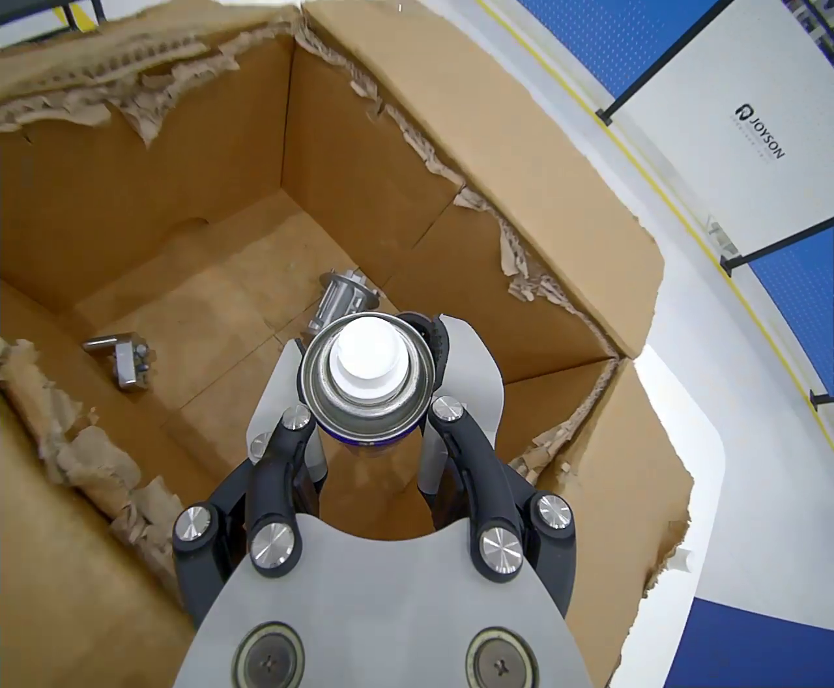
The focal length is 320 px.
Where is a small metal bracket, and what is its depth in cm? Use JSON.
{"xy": [124, 359], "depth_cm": 21.6}
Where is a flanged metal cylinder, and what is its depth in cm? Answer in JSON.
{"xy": [342, 300], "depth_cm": 25.8}
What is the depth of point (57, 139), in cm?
14.1
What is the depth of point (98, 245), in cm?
20.9
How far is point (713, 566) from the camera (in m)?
1.295
